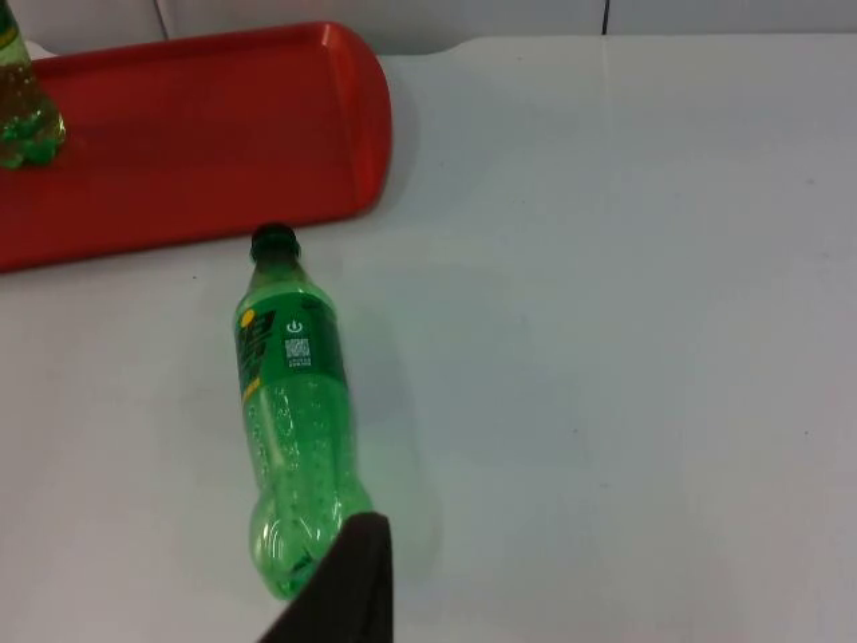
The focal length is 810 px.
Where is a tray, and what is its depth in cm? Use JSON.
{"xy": [209, 137], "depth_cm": 64.8}
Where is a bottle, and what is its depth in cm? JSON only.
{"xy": [287, 340], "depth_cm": 43.5}
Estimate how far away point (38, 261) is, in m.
0.565
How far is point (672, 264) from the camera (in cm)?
54.0
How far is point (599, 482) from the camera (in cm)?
44.1
